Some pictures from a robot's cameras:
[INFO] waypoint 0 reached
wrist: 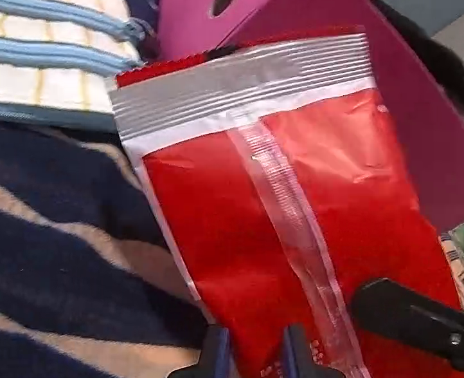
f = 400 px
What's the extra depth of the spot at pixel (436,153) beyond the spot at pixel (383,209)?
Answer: 4.3 inches
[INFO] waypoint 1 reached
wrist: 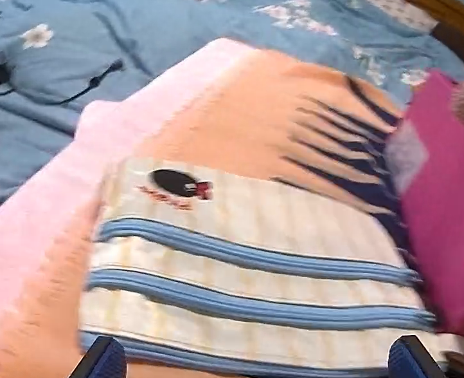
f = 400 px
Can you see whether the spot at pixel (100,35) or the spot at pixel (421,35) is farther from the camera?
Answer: The spot at pixel (421,35)
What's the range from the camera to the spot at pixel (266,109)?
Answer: 14.5 inches
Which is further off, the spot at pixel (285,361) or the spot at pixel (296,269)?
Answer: The spot at pixel (296,269)
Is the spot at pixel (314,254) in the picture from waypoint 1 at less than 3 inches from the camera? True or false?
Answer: False
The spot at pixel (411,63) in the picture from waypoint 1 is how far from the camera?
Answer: 55.1 inches
